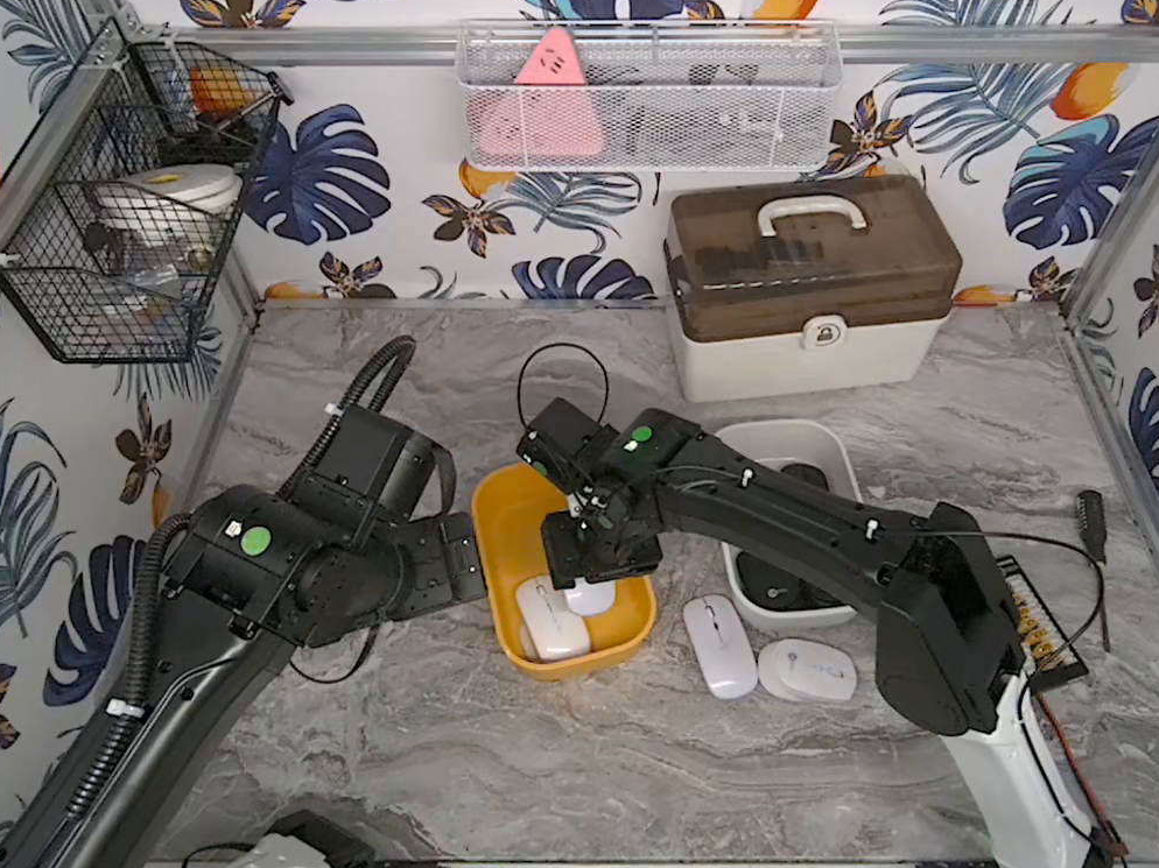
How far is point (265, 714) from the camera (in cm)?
87.0
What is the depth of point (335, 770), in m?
0.841
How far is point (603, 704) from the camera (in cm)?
88.5
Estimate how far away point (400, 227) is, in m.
1.173
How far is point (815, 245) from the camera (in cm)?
99.5
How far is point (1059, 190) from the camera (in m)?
1.120
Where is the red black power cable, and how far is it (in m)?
(1117, 840), 0.797 m
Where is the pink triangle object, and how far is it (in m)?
(549, 115), 0.887 m
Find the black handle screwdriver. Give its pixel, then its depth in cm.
(1093, 502), 100.4 cm
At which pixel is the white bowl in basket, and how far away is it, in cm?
(213, 189), 83.7 cm
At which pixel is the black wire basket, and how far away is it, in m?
(116, 223), 0.821 m
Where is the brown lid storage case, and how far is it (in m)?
(843, 280), 0.968 m
